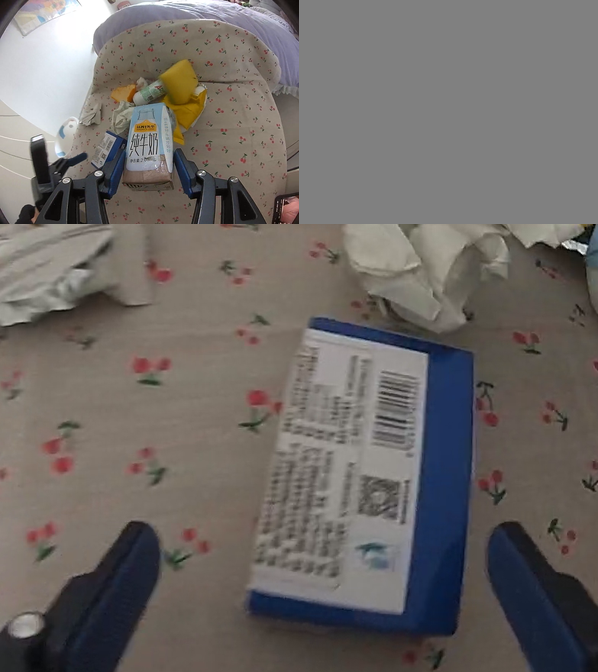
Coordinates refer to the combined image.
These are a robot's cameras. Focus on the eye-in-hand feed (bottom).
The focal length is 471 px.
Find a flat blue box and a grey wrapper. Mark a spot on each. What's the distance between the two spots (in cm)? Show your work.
Flat blue box: at (366, 490), depth ≈ 12.4 cm
Grey wrapper: at (45, 261), depth ≈ 14.8 cm
Gap across the image ≈ 13.8 cm
Depth gap = 14.8 − 12.4 = 2.4 cm
Total distance = √(gap across the image² + depth gap²) = √(13.8² + 2.4²) = 14.0 cm
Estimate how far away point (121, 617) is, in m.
0.083
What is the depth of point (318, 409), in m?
0.132
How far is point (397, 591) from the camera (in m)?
0.113
